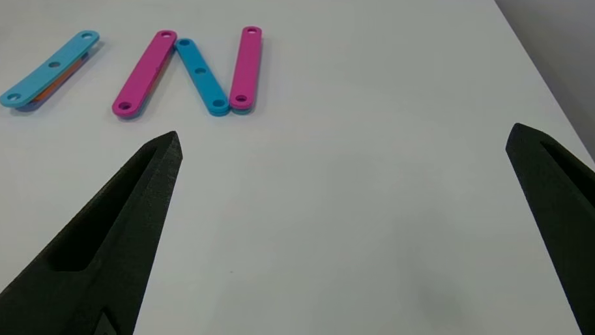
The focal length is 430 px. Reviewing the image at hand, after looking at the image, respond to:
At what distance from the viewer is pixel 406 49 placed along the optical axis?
447 millimetres

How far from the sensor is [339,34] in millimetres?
456

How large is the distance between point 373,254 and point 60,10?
0.41 metres

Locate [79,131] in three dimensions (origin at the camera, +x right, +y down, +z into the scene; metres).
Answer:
(-0.161, -0.027, 0.320)

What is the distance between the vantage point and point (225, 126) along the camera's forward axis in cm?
33.4

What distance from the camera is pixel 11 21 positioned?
42.6 centimetres

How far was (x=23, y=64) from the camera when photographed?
37.5cm

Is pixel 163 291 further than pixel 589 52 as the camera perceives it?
No

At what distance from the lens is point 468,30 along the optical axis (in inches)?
19.28

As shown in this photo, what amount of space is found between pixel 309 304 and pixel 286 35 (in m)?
0.30

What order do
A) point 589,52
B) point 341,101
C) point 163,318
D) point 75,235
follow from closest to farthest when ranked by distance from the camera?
point 75,235 → point 163,318 → point 341,101 → point 589,52

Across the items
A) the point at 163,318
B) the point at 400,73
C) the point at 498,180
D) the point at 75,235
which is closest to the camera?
the point at 75,235

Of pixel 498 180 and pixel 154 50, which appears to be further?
pixel 154 50

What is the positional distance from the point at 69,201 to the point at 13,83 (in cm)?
15.4

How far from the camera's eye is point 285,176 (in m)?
0.30

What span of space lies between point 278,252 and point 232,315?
4.5 cm

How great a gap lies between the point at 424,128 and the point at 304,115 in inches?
3.98

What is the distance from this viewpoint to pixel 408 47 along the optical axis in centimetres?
45.0

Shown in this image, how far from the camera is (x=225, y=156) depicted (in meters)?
0.31

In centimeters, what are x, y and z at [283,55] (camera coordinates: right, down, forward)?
(-1.3, -11.0, 41.6)

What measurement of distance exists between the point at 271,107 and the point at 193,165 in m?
0.09

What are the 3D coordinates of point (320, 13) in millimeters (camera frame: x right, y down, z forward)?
(28, -180, 491)
